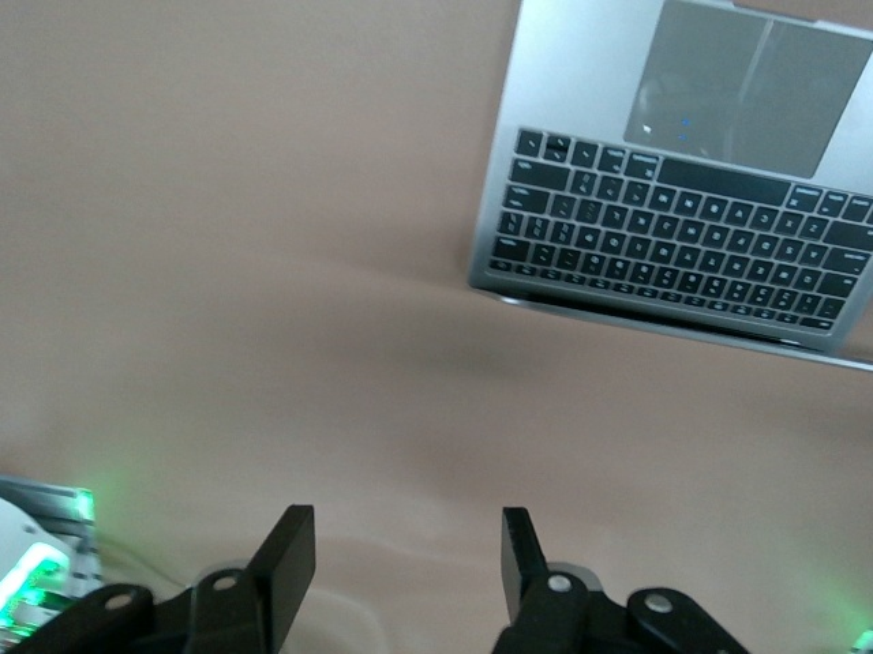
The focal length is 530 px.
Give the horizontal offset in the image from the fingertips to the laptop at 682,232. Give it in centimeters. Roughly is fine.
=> Right by 18 centimeters.
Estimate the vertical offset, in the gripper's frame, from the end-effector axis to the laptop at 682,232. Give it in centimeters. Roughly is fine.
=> Up by 12 centimeters.
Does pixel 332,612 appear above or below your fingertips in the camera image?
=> Below.
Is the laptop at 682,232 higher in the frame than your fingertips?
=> Yes.
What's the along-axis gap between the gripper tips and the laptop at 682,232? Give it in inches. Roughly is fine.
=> 9 inches.
